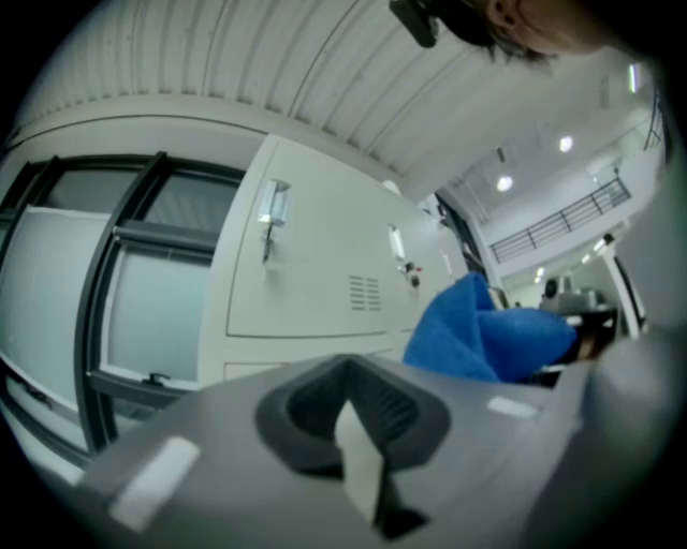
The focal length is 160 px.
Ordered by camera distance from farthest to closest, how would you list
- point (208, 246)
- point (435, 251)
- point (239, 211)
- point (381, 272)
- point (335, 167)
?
point (208, 246) > point (435, 251) > point (335, 167) > point (381, 272) > point (239, 211)

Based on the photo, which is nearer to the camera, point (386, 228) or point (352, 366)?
point (352, 366)

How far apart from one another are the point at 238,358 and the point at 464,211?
5.962m

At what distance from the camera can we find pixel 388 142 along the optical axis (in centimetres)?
119.0

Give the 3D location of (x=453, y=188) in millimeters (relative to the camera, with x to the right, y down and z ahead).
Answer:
(2855, -2285, 3506)

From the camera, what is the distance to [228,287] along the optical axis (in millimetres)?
172

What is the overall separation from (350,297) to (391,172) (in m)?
1.663

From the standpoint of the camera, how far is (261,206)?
23.4 cm

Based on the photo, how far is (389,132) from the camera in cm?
110.2

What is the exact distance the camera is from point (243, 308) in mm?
174

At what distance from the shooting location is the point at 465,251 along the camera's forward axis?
3.158 m

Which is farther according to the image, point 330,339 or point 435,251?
point 435,251

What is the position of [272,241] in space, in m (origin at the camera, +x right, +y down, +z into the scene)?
(-0.107, -0.048, 0.224)

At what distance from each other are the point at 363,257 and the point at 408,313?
15.5cm

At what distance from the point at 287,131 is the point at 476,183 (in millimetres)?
4862

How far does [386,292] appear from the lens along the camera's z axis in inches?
12.44

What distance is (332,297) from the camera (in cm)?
24.7
